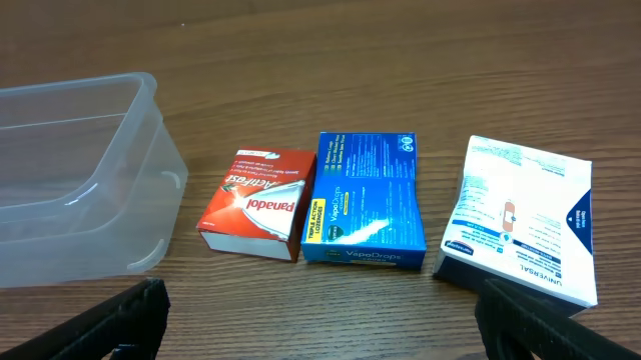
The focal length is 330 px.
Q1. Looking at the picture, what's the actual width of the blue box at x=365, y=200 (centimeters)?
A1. 7.3

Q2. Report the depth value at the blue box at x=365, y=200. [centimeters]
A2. 22.9

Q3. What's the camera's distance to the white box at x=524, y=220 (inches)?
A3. 7.8

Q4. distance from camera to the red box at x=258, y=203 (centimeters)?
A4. 23.8

